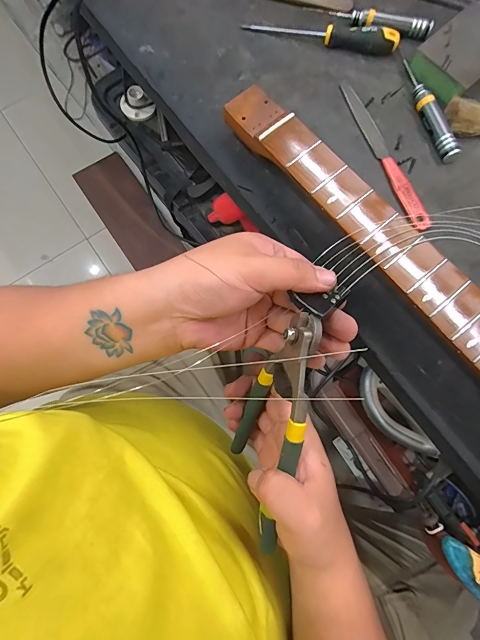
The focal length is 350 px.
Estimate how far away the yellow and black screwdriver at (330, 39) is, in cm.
38.5
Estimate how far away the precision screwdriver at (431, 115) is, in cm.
36.9
